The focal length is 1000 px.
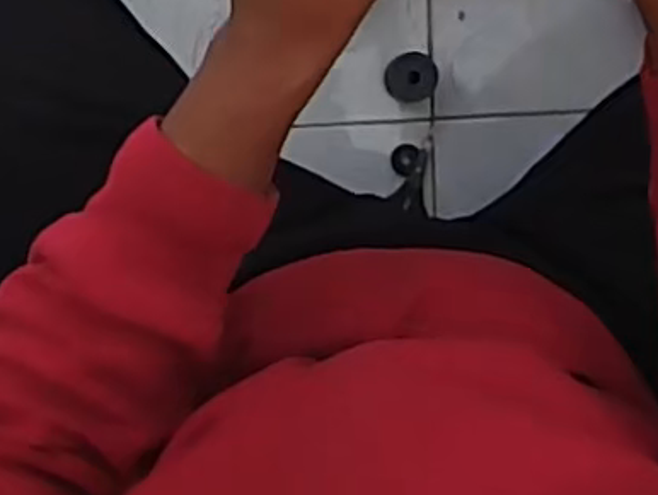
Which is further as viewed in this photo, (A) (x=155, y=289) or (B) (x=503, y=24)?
(B) (x=503, y=24)

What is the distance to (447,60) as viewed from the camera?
94.1 cm

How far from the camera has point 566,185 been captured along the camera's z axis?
2.251ft

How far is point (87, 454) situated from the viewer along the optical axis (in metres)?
0.439

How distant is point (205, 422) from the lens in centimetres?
44.7

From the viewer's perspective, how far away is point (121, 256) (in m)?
0.433

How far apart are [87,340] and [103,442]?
4.6 centimetres

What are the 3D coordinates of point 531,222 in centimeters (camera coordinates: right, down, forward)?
(13.9, -1.7, 69.7)

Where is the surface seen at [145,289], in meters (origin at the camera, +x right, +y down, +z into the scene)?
(-0.080, 0.018, 0.435)

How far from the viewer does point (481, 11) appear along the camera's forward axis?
0.929 meters

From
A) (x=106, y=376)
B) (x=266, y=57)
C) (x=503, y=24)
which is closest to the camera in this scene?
(x=266, y=57)

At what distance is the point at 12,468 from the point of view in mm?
421

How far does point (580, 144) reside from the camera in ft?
2.232

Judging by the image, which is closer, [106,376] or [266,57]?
[266,57]

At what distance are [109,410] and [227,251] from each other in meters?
0.088

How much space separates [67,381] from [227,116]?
0.444 ft

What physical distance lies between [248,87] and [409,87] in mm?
526

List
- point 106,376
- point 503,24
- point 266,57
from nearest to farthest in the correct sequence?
1. point 266,57
2. point 106,376
3. point 503,24

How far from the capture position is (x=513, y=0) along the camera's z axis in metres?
0.927

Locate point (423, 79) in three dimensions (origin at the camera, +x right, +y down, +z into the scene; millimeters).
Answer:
(85, -151, 903)

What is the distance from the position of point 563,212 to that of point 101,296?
364 mm
